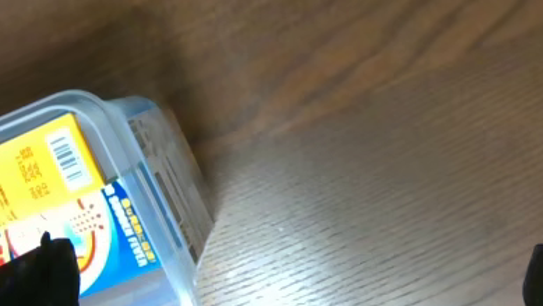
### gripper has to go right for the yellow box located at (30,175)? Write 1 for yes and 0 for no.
0

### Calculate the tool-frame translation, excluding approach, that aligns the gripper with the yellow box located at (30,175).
130mm to the left, then 46mm down

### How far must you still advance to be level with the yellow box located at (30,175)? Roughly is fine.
111mm

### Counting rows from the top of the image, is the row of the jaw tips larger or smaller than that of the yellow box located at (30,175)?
larger

